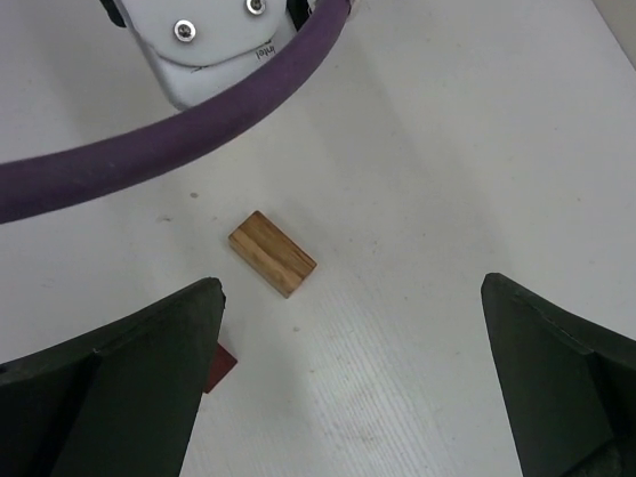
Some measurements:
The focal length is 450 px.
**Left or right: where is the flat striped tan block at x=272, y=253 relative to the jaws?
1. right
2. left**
2

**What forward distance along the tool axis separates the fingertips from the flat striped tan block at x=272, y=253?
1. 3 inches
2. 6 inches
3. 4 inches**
3

